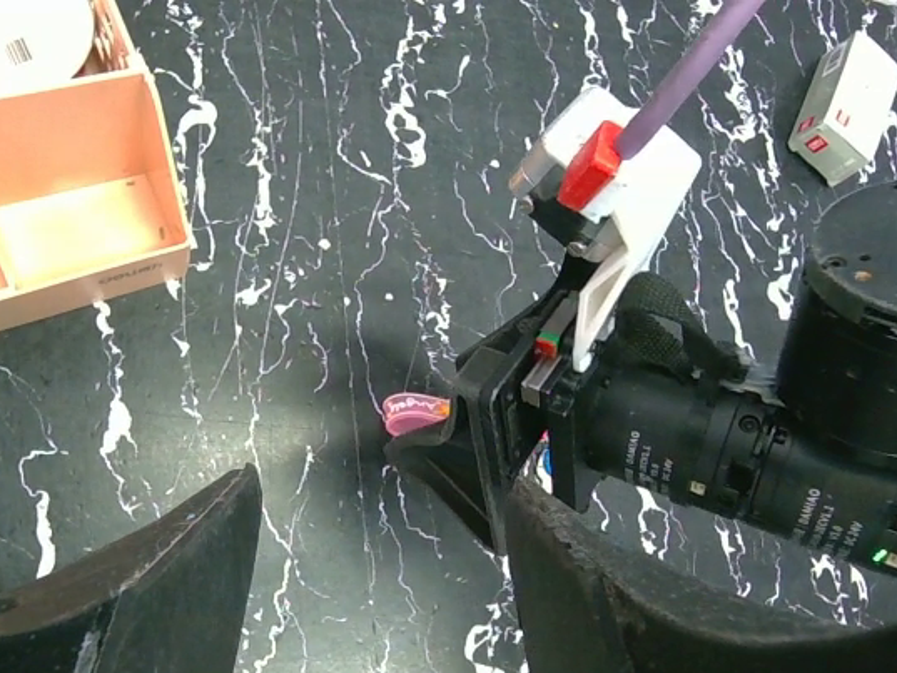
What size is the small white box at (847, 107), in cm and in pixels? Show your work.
Physical span ~ 12.0 cm
Endpoints: (821, 173), (874, 41)
Span in the image = sqrt((874 - 821)**2 + (173 - 41)**2) = 142 px
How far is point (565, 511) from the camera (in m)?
0.117
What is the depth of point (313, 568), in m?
0.352
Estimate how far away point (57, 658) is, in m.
0.060
